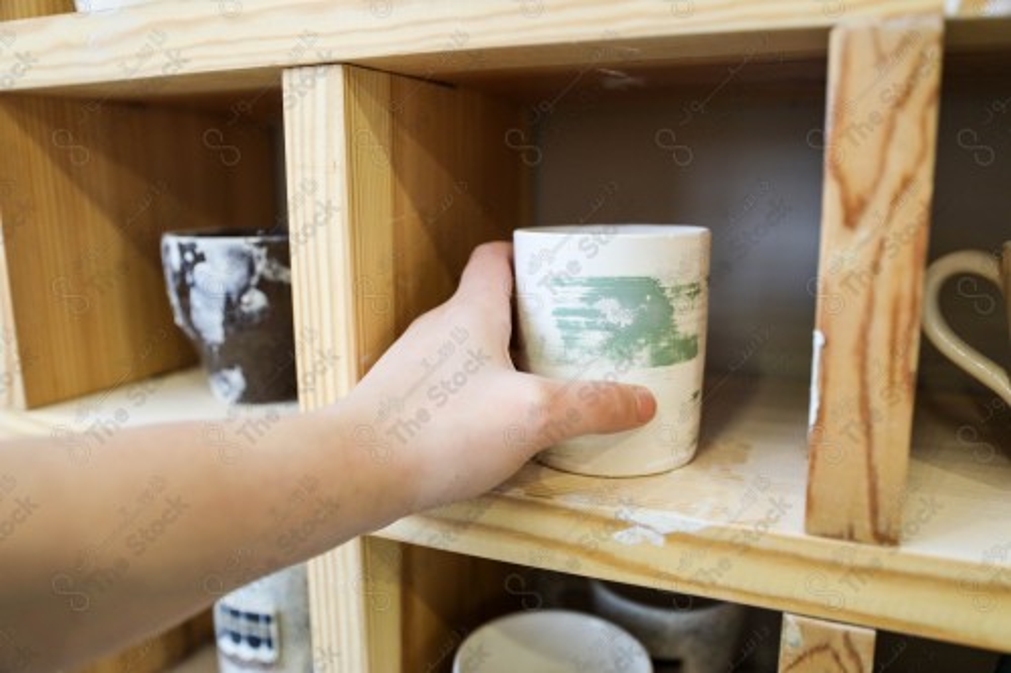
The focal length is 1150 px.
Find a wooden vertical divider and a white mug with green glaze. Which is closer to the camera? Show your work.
Wooden vertical divider: pixel (872, 273), depth ≈ 40.2 cm
White mug with green glaze: pixel (617, 332), depth ≈ 46.5 cm
Depths: 40.2 < 46.5
Closer to the camera: wooden vertical divider
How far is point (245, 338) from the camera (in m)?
0.606
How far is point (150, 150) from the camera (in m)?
0.667
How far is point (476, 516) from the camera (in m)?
0.473
